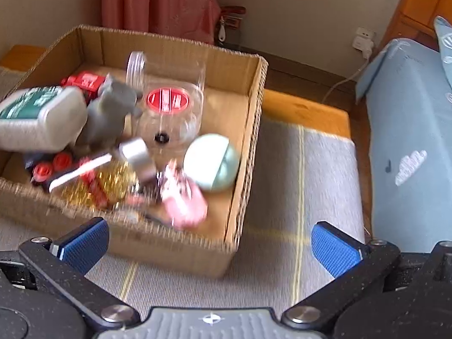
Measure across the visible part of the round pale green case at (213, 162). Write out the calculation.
Physical size ≈ 5.2 cm
Opposite edges: (195, 182), (231, 143)
Size in the image = sqrt((231 - 195)^2 + (182 - 143)^2) = 53 px
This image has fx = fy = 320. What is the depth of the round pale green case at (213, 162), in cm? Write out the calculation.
Depth = focal length * physical size / size in the image = 320 * 5.2 / 53 = 31.4 cm
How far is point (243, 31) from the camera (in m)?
1.34
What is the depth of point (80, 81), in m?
0.34
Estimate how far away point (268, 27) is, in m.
1.30
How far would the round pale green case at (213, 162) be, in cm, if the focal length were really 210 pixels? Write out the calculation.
Depth = focal length * physical size / size in the image = 210 * 5.2 / 53 = 20.6 cm
